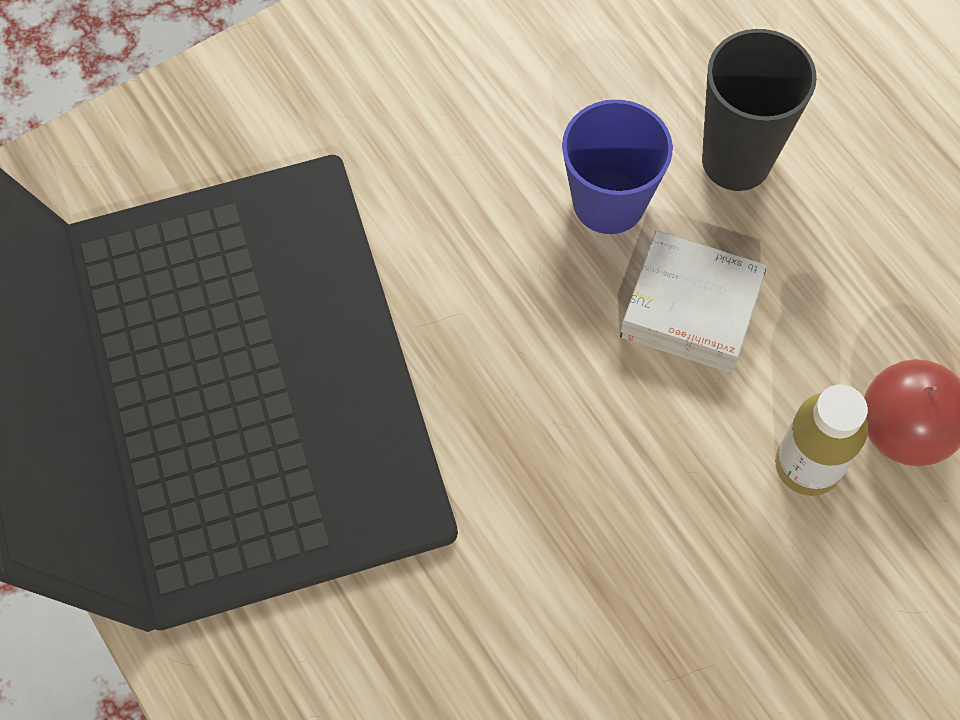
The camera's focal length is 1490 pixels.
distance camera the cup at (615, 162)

106.7 cm

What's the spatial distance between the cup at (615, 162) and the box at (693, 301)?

12.7 cm

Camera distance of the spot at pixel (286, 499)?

97.1 cm

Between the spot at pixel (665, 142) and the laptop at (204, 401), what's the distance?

35.7 cm

